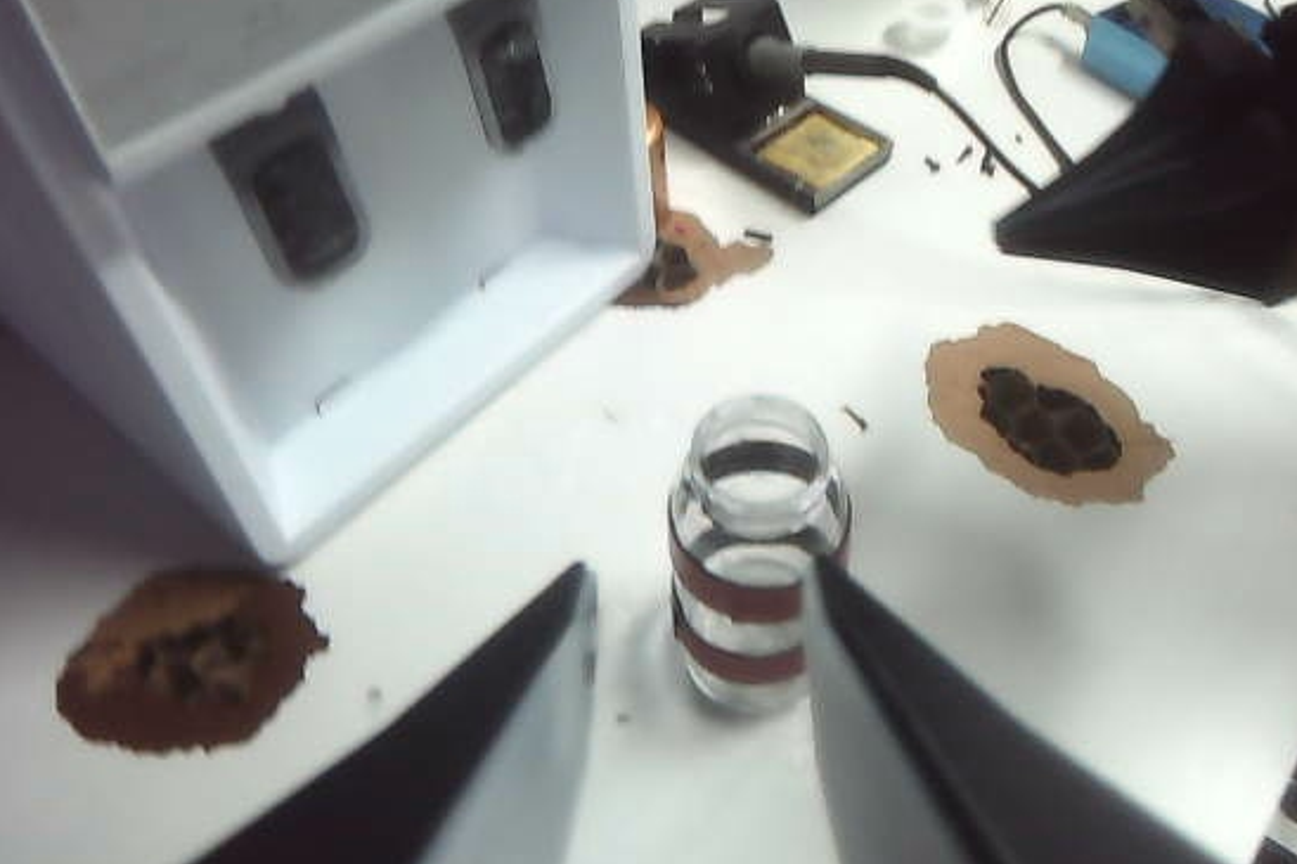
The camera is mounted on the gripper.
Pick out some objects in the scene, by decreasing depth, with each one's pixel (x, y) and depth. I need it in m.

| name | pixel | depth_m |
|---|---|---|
| brown stained patch | [689, 261] | 0.567 |
| brown stained patch | [1040, 415] | 0.490 |
| brown stained patch | [188, 659] | 0.426 |
| clear glass bottle | [758, 495] | 0.335 |

